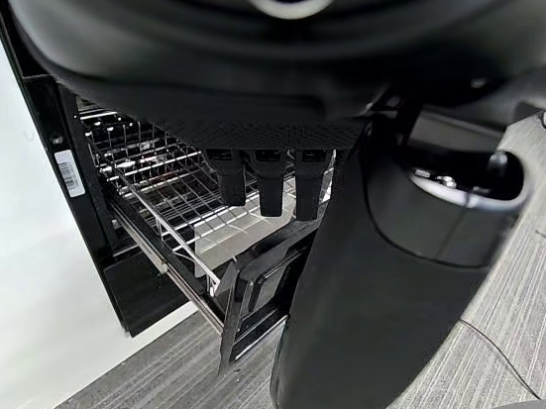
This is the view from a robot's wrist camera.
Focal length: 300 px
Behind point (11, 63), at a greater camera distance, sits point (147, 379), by 43.3 centimetres.
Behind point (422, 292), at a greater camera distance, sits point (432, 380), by 69.0 centimetres.
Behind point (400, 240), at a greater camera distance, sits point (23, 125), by 21.6 centimetres.
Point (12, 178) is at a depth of 29.5 centimetres.
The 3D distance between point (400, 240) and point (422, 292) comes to 1.5 centimetres.
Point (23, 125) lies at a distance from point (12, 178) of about 5.5 centimetres.
